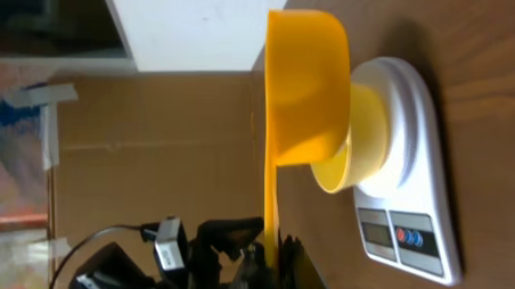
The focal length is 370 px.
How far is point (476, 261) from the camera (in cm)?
29.8
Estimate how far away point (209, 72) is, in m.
1.173
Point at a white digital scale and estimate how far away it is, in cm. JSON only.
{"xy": [401, 201], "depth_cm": 35.8}
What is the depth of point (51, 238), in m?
1.017
